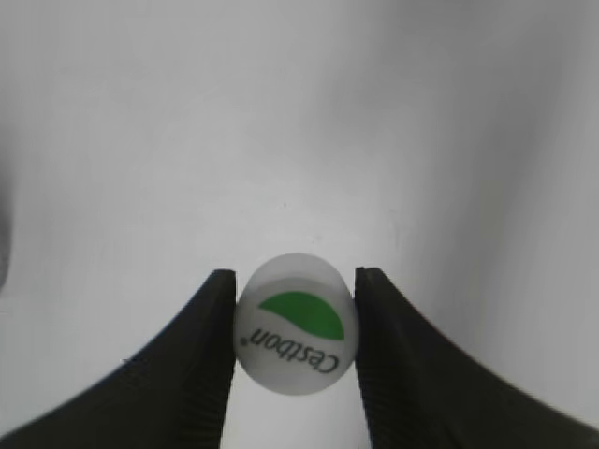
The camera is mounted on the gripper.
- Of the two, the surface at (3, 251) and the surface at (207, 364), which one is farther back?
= surface at (3, 251)
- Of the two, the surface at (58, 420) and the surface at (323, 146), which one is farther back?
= surface at (323, 146)
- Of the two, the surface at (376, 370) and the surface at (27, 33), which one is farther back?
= surface at (27, 33)
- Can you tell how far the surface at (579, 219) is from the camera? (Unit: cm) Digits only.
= 23.8
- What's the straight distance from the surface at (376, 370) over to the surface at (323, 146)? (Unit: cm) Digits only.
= 16.6
